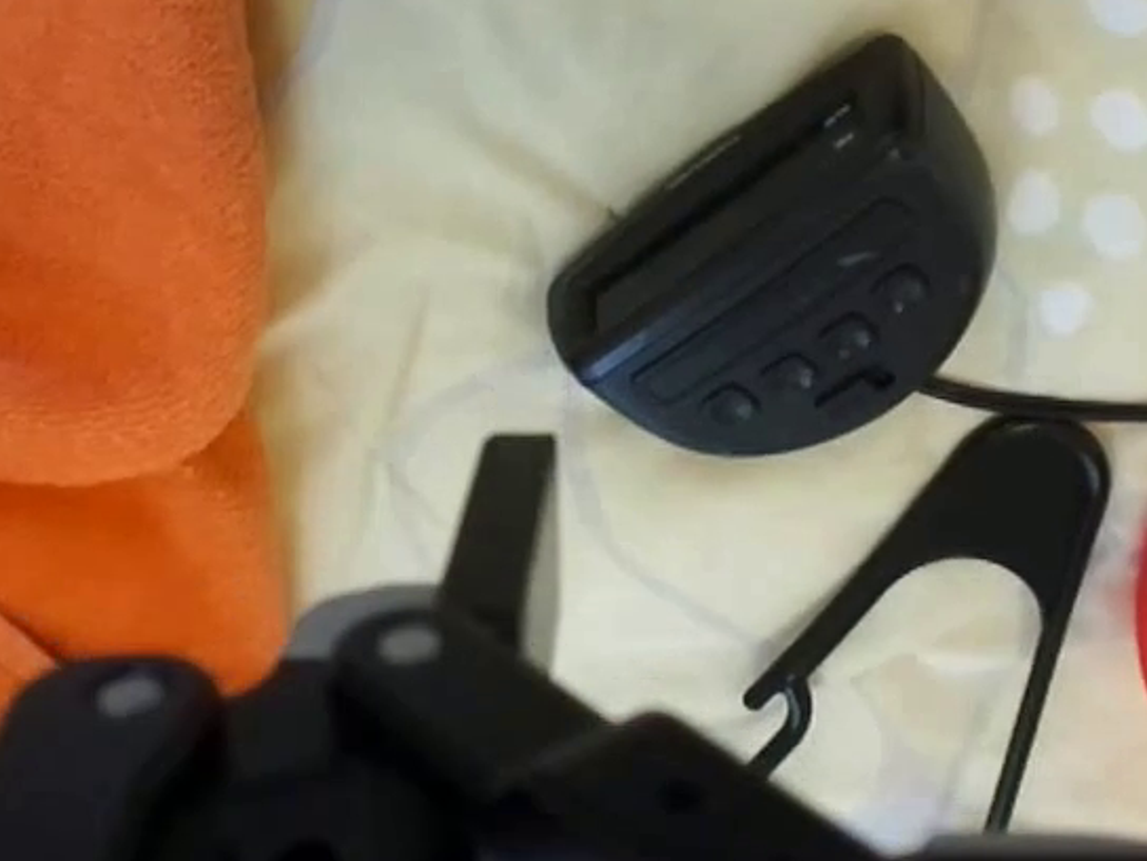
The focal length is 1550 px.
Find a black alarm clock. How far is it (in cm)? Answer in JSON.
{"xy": [764, 307], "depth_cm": 32.4}
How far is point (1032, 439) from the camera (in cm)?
37.7
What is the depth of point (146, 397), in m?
0.318
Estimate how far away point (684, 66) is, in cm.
33.1
